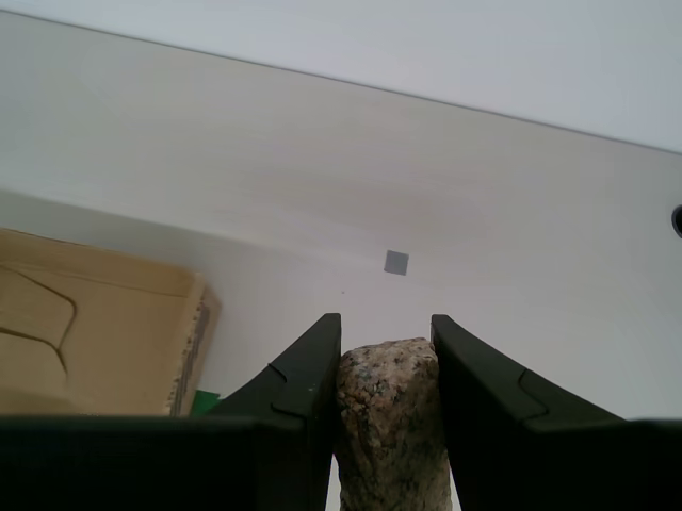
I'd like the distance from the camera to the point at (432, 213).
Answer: 486 millimetres.
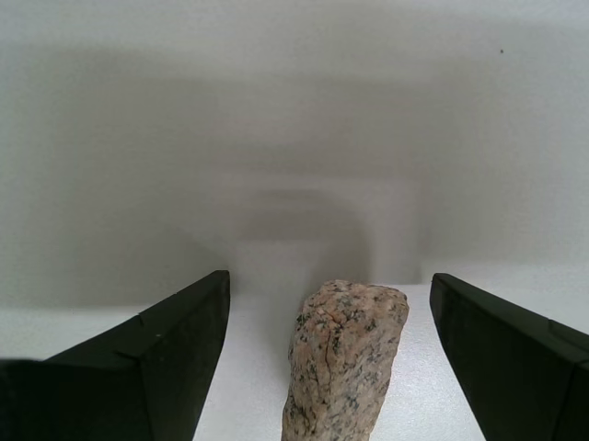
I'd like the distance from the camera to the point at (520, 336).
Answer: 68 millimetres.
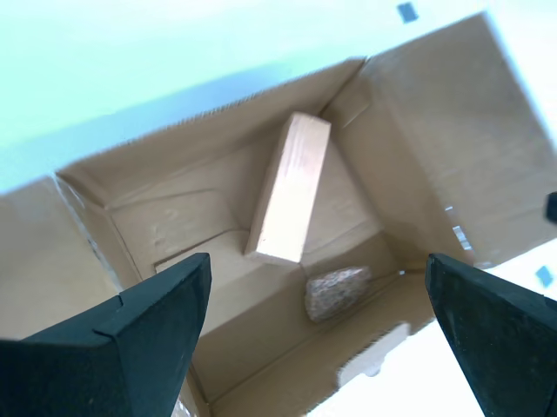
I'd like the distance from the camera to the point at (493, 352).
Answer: 75 millimetres.
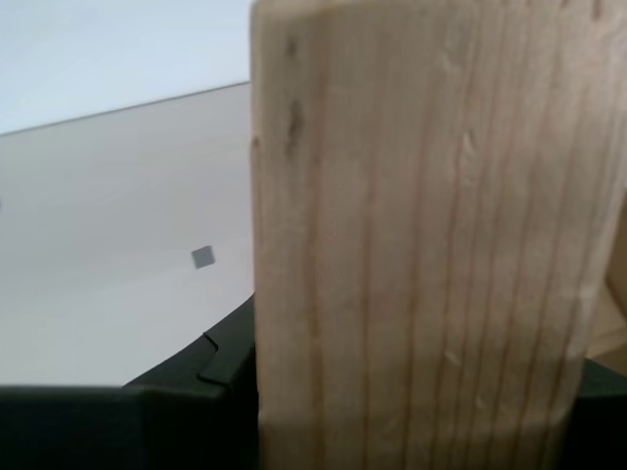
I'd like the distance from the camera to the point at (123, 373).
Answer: 440 millimetres.
